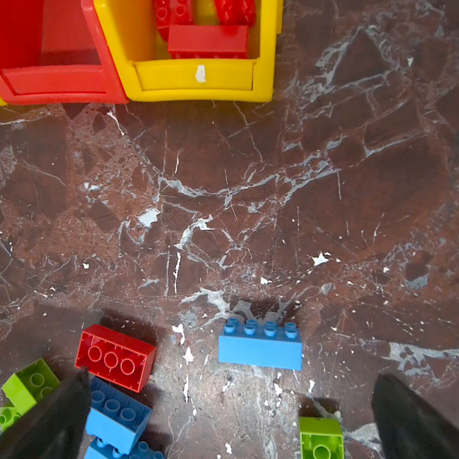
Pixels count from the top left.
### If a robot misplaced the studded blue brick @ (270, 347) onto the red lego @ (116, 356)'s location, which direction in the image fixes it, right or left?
Right

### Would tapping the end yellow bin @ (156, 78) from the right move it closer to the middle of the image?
No

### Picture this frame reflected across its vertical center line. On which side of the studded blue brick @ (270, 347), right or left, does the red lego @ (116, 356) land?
Right

